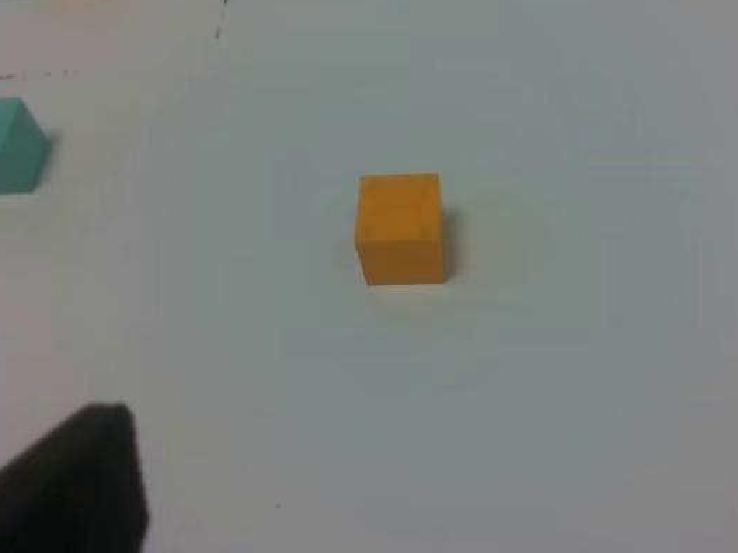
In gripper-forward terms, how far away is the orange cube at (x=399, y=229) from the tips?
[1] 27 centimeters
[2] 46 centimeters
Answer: [1] 27 centimeters
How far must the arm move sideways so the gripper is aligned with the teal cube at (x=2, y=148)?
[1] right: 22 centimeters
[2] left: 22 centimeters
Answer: [2] left: 22 centimeters
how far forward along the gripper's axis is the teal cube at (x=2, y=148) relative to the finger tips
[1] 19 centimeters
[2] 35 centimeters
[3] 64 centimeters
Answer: [2] 35 centimeters
